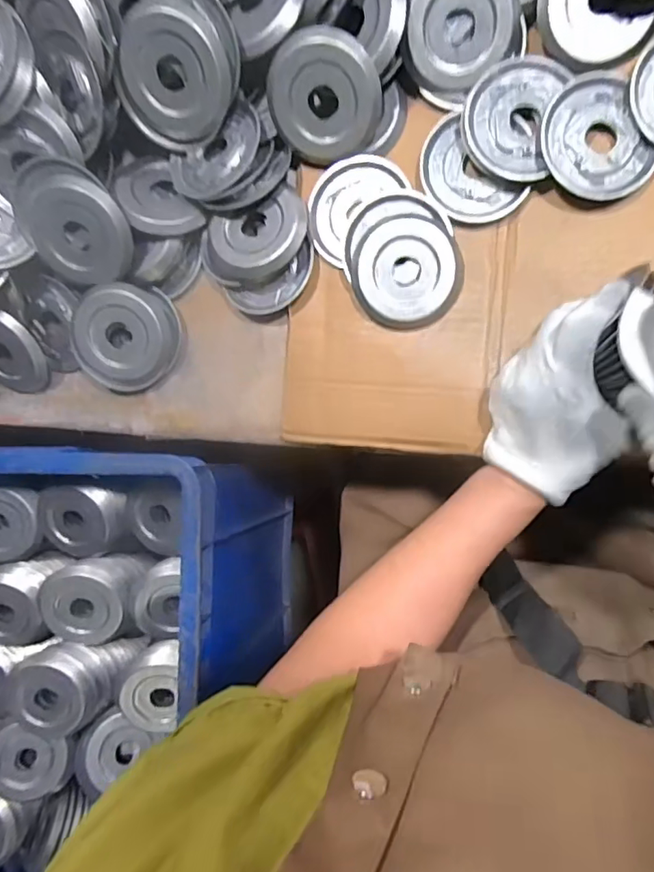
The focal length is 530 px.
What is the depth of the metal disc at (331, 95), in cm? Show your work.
Opposite edges: (324, 25), (324, 166)
Physical span ≈ 10.6 cm
Span in pixels = 166 − 25 = 141 px
Distance from the camera = focal length × physical span / span in pixels = 530 × 10.6 / 141 = 39.8 cm
